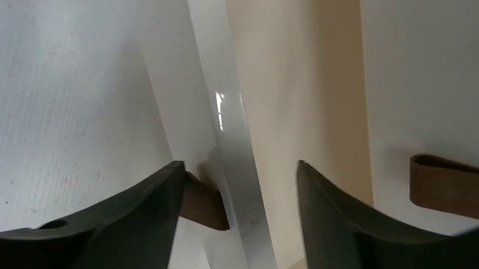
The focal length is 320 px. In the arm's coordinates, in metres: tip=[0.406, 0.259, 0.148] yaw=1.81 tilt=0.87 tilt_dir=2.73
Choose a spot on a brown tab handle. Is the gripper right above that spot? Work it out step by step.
Brown tab handle: at (448, 185)
Where the gripper would land: (150, 124)
Error right in the picture ≈ 0.053 m
Error up in the picture ≈ 0.002 m
Picture right, in the arm's axes = (cos(yaw), sin(yaw)) = (cos(1.81), sin(1.81)) = (-0.237, 0.972)
Picture up, in the arm's axes = (-sin(yaw), cos(yaw)) = (-0.972, -0.237)
Move = error right * picture right + error up * picture up = 0.053 * (-0.237, 0.972) + 0.002 * (-0.972, -0.237) = (-0.015, 0.051) m
Goal = tip + move = (0.406, 0.259) + (-0.015, 0.051) = (0.391, 0.310) m
Distance to move = sqrt((-0.015)^2 + 0.051^2) = 0.053 m
Lined up (within 0.02 m)? 0.053 >= 0.02, so no
